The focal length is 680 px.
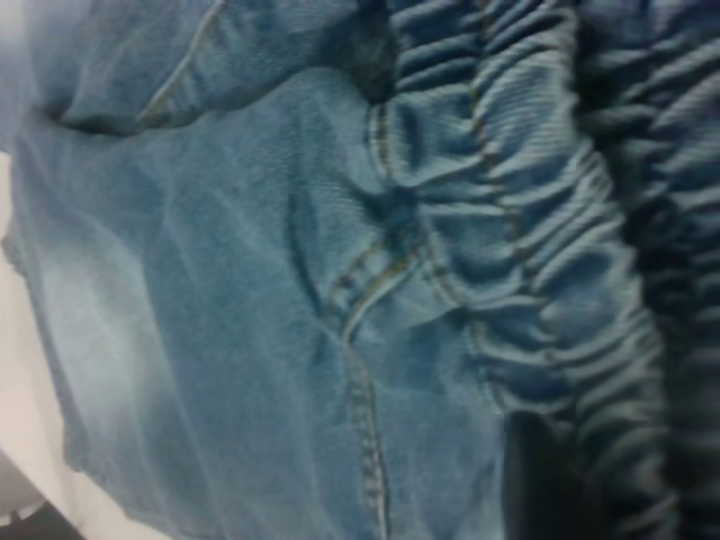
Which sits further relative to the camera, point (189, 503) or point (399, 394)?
point (189, 503)

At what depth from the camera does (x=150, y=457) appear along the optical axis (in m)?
0.346

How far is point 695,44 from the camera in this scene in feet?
0.348

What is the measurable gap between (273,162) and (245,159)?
1.4 cm

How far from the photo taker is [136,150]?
0.815 feet

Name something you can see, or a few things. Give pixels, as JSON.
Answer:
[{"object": "ruched band", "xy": [528, 248]}]

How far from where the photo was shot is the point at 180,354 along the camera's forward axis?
0.963ft

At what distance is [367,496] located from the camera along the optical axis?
20.2 cm

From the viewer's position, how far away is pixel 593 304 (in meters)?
0.116

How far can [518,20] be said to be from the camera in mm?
118

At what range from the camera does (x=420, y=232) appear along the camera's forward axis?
137 mm

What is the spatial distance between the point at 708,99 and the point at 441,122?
0.142ft

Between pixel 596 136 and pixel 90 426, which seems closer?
pixel 596 136

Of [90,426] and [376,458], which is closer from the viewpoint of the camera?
[376,458]

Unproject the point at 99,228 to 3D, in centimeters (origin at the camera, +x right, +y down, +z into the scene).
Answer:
(-11.6, -2.2, 31.4)

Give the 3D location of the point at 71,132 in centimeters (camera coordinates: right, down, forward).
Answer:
(-12.6, -6.5, 30.9)

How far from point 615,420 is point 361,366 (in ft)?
0.259

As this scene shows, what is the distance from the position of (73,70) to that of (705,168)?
0.276m
